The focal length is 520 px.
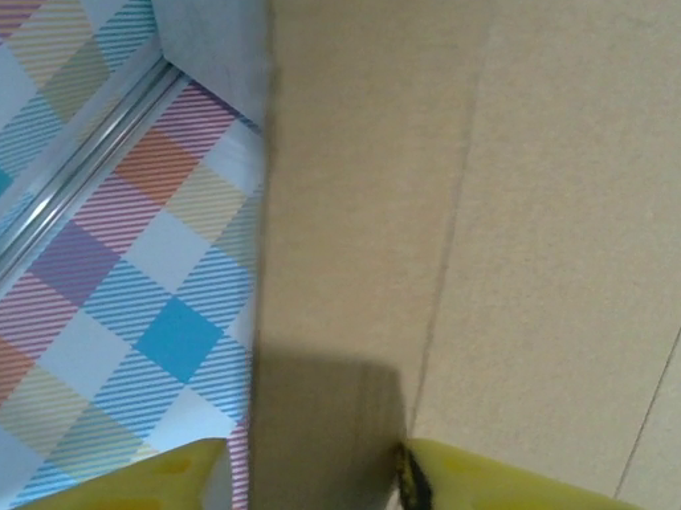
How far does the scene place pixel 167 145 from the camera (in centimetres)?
73.5

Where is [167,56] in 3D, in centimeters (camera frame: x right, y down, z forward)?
(-23.2, -26.6, 68.8)

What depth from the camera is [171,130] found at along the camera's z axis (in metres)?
0.741

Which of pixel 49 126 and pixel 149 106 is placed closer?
pixel 49 126

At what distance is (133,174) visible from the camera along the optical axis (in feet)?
2.349

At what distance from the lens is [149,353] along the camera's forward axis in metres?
0.674

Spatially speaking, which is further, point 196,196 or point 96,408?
point 196,196

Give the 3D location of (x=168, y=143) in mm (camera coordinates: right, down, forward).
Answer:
(-247, -160, 736)

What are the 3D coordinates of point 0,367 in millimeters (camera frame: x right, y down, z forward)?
(-435, 144, 630)

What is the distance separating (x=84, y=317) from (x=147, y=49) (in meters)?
0.364

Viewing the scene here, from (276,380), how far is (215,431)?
644mm

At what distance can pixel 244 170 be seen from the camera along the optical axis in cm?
75.2

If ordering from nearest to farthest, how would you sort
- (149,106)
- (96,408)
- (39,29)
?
(39,29), (96,408), (149,106)

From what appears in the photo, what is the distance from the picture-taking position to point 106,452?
25.13 inches

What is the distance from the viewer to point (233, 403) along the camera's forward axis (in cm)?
68.4

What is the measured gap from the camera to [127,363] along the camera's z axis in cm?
66.5

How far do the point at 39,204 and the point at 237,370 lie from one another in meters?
0.342

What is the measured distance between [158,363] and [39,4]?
1.418ft

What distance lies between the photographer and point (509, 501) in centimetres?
7.1

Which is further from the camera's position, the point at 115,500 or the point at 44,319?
the point at 44,319

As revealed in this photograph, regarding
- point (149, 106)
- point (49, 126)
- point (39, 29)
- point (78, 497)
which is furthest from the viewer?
point (149, 106)

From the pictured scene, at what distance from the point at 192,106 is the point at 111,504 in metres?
0.754

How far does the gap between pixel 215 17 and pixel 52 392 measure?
49.8 centimetres
